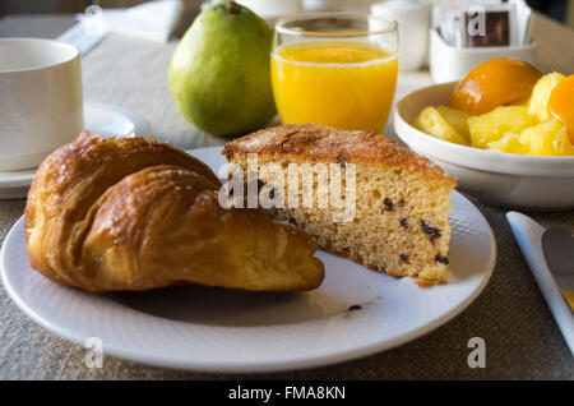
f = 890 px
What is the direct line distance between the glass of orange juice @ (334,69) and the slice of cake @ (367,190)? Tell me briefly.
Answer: Roughly 125 mm in a straight line.
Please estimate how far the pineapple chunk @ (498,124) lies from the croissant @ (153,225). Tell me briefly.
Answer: 206 mm or so.
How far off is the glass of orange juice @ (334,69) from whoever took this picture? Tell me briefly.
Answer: The depth is 520 mm.
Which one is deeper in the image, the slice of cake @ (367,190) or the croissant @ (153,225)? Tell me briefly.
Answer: Probably the slice of cake.
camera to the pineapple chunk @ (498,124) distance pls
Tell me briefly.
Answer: Roughly 472 mm from the viewpoint.
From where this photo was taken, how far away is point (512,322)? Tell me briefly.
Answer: Close to 375 mm.
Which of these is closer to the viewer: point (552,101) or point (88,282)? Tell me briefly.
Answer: Point (88,282) is nearer.
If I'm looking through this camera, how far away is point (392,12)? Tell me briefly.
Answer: Approximately 698 mm.
